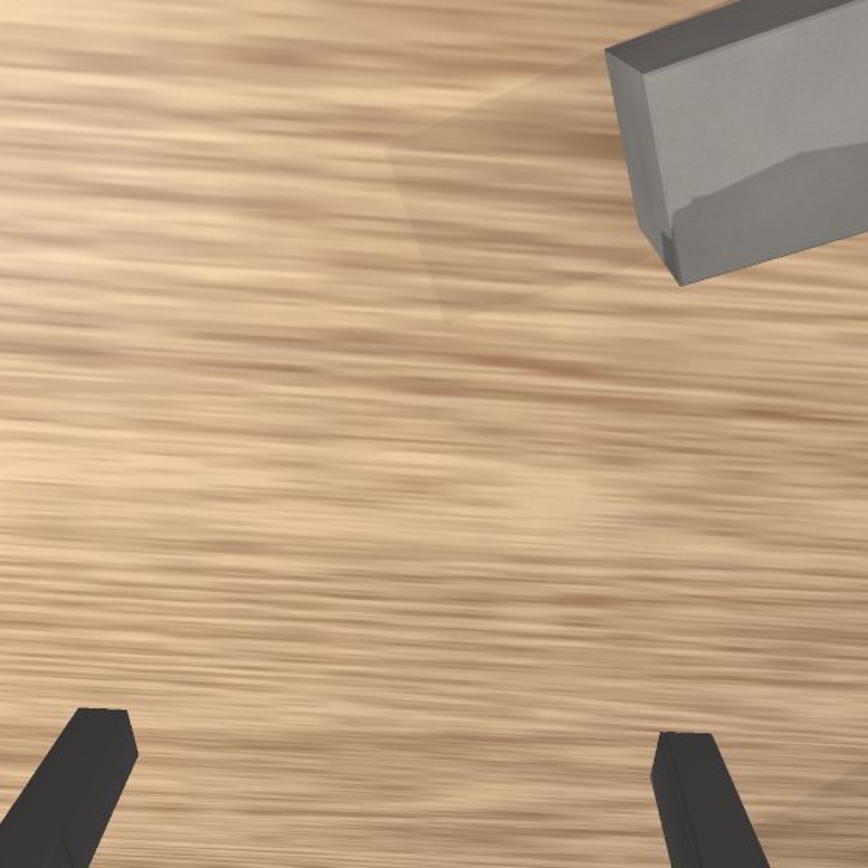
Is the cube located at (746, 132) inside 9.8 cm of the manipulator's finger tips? no
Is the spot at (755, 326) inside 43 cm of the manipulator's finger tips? yes
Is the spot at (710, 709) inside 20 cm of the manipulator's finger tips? no
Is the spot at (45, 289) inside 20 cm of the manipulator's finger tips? no
